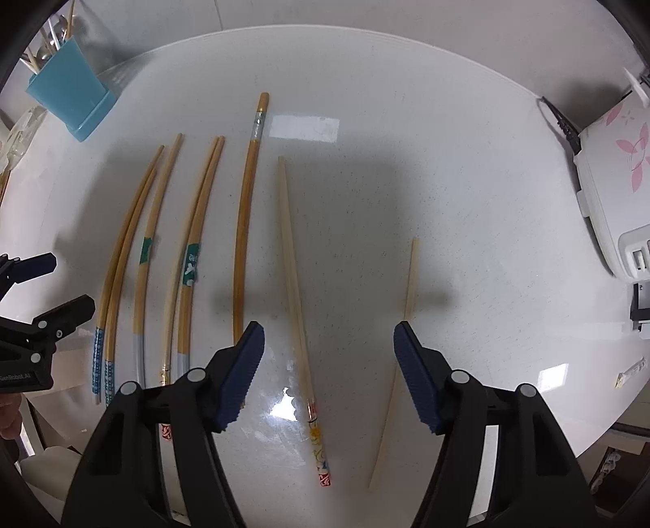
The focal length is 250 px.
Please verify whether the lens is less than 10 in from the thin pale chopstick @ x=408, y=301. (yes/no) yes
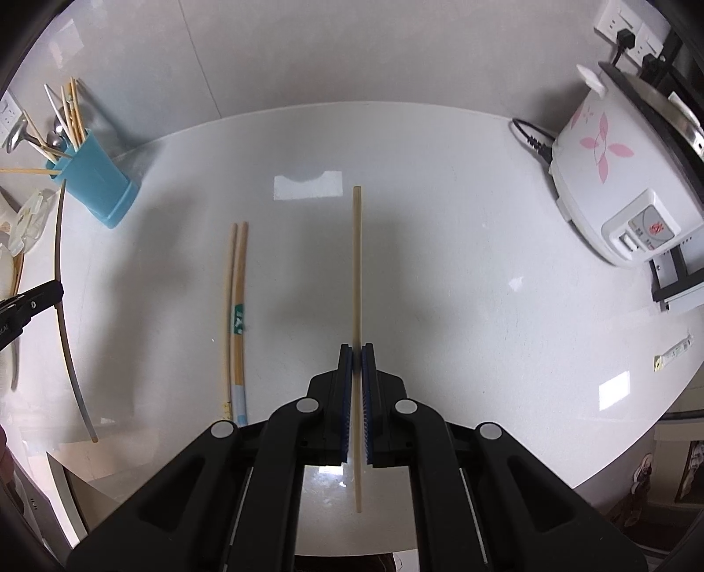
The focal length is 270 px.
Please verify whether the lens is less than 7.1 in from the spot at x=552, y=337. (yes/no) no
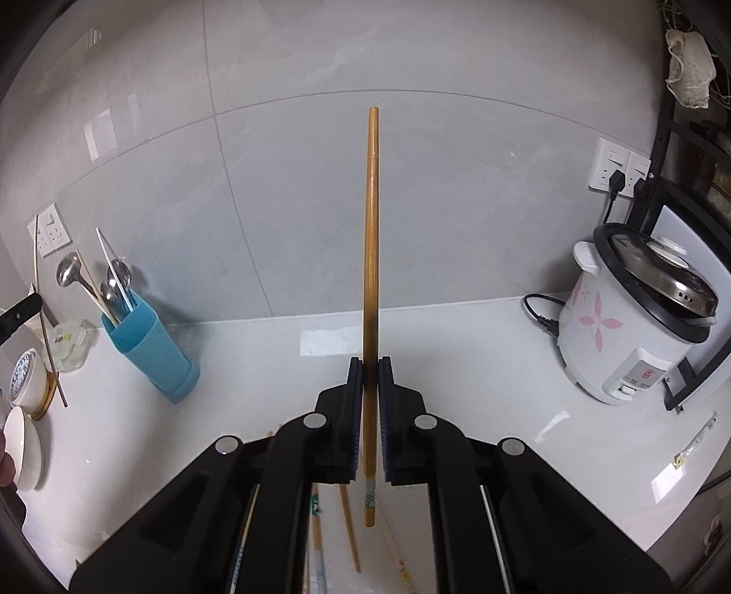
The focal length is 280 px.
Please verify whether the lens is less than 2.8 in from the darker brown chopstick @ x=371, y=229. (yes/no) no
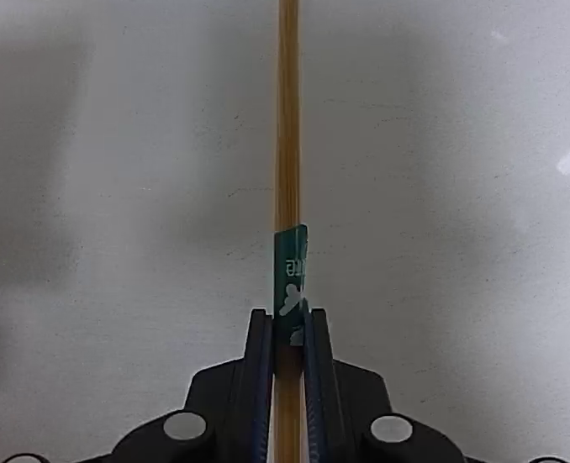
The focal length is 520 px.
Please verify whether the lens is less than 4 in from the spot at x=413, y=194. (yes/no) no
